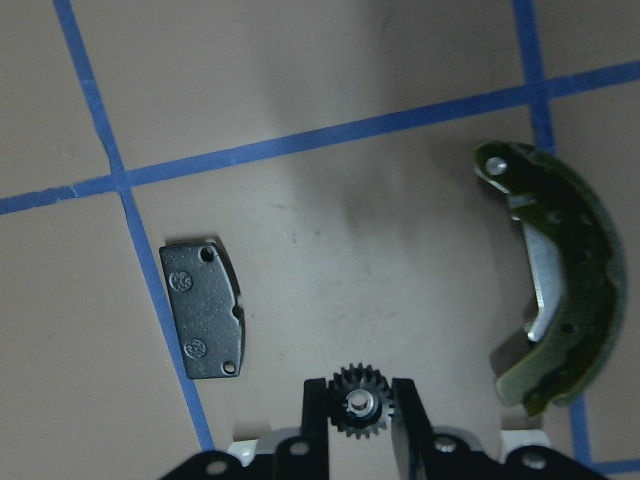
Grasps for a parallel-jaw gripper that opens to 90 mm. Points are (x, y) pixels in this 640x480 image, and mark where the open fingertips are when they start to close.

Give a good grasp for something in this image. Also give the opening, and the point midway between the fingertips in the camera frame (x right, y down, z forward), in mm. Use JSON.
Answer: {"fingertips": [[161, 313], [258, 304]], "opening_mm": 63, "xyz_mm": [-71, 42, 290]}

